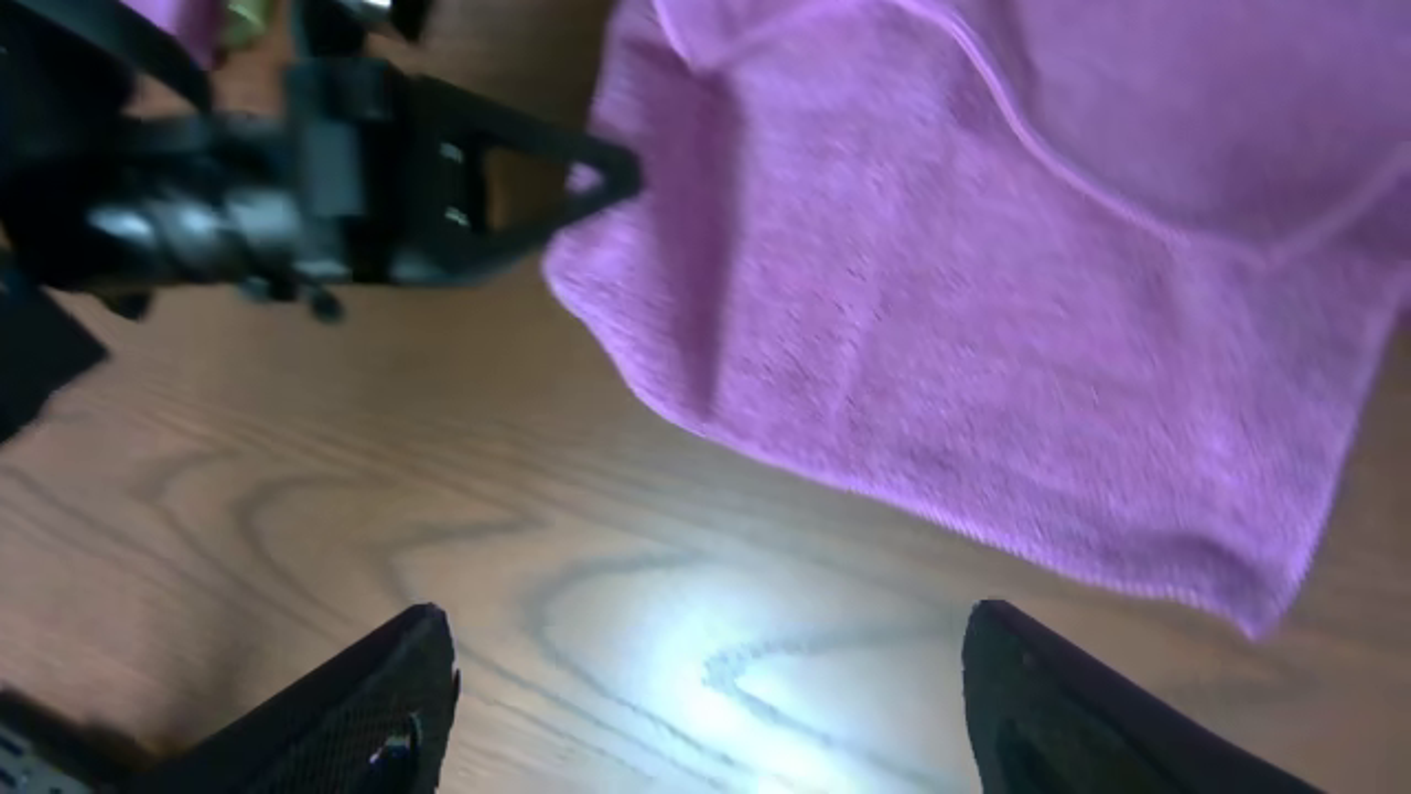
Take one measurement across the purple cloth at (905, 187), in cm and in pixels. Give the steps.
Physical size ~ 29.1 cm
Edge pixels: (600, 94), (1388, 336)
Size in the image = sqrt((1388 - 600)**2 + (336 - 94)**2) = 824 px
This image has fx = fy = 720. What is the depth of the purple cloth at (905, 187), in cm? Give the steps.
Distance = focal length * physical size / size in the image = 720 * 29.1 / 824 = 25.4 cm
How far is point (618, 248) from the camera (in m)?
0.29
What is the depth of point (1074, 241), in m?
0.25
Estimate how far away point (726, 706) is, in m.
0.29
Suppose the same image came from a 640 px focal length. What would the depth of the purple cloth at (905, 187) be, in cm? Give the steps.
Distance = focal length * physical size / size in the image = 640 * 29.1 / 824 = 22.6 cm
